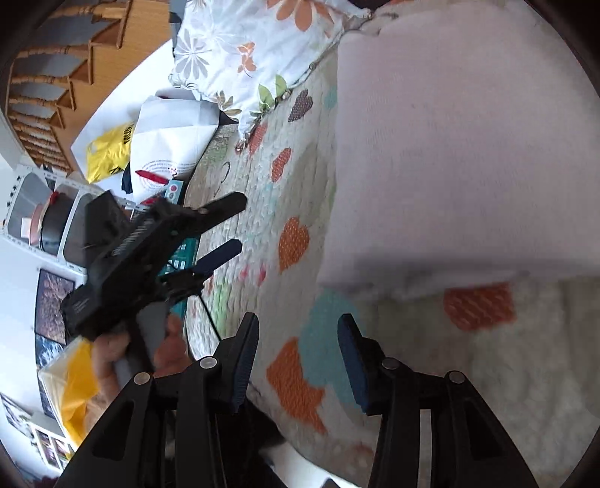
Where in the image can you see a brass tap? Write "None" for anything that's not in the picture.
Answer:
None
How far into the scene is the pink garment at (450, 150), counting from the camera? Use centimeters. Write "None" for anything that's not in the picture.
Answer:
8 centimetres
